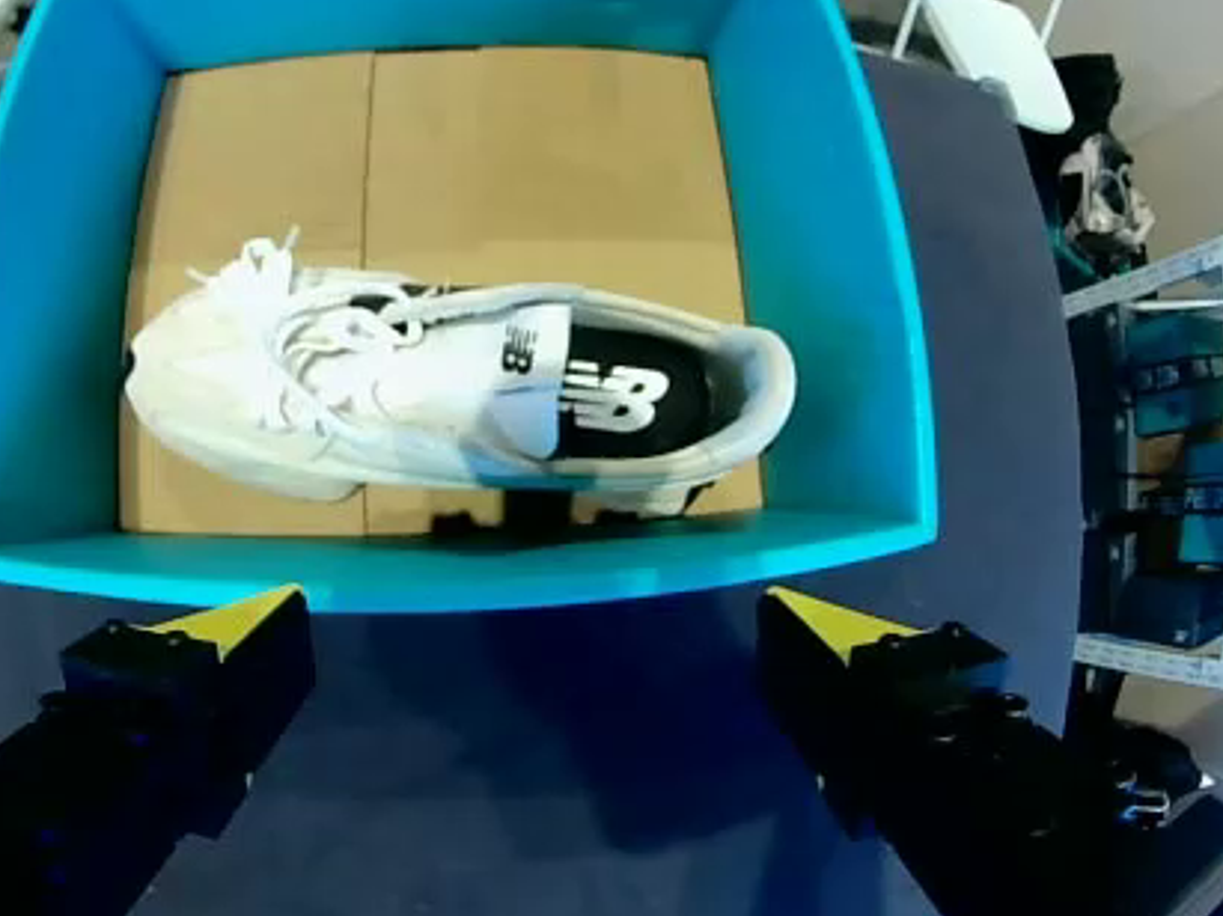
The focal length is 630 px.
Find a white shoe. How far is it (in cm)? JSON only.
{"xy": [468, 382], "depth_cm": 21.2}
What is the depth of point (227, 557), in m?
0.22
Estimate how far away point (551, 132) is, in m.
0.34
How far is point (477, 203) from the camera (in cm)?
33.3
